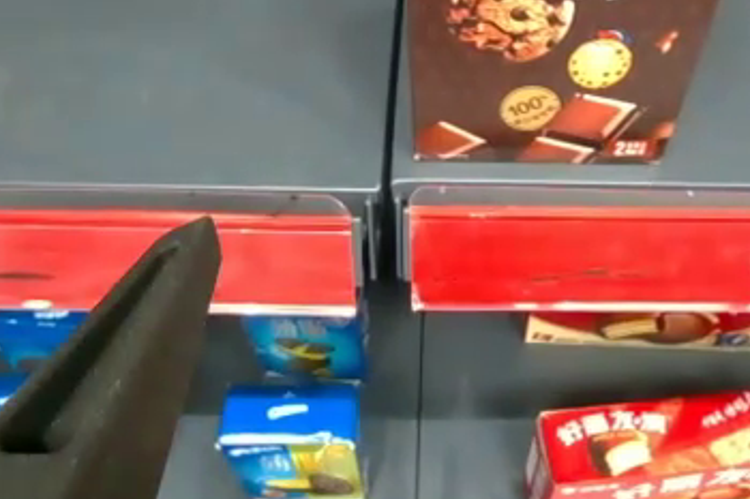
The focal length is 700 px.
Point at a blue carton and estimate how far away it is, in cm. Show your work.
Location: (290, 425)
Edges: (217, 443), (356, 443)
Size in the image = 356 - 217 = 139 px
True size ~ 9.6 cm
Depth = focal length * true size / size in the image = 700 * 9.6 / 139 = 48.3 cm
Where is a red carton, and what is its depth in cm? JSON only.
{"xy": [643, 461], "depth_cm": 49.3}
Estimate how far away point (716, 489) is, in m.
0.517
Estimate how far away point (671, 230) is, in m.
0.246
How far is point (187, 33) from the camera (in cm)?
31.3
